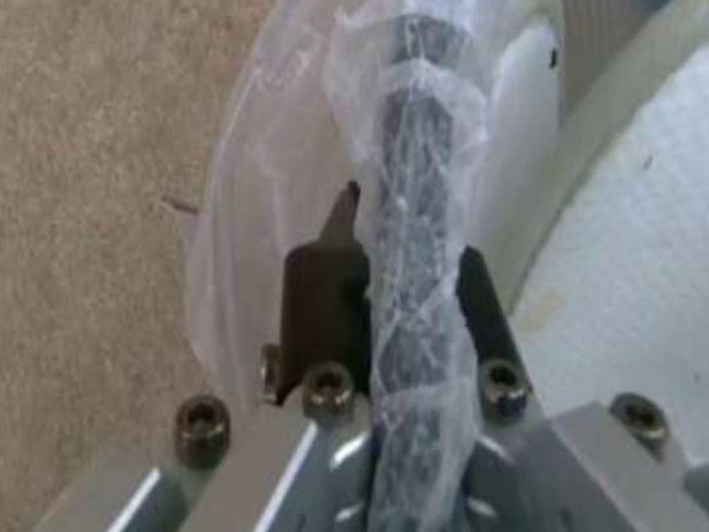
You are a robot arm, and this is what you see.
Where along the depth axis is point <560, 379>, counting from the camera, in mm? 157 millimetres
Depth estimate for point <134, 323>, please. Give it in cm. 33.1 centimetres
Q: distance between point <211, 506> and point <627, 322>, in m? 0.112 metres
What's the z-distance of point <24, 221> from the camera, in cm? 32.9 centimetres
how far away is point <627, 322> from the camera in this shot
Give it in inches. 6.1 inches
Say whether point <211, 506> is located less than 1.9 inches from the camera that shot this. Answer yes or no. no
